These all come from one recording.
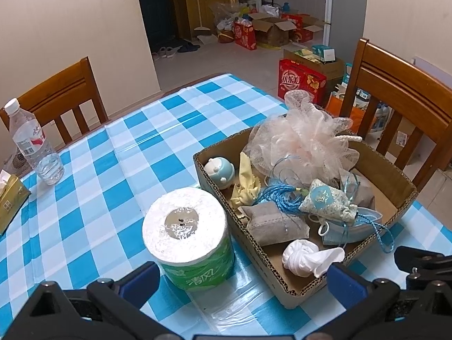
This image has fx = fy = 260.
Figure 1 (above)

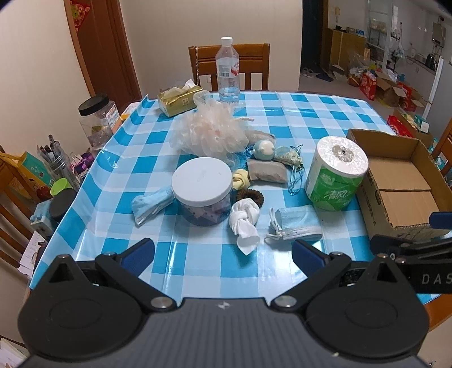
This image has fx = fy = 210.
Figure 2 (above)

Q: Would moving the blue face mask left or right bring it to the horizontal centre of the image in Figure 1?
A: left
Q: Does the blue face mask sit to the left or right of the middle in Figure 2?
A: right
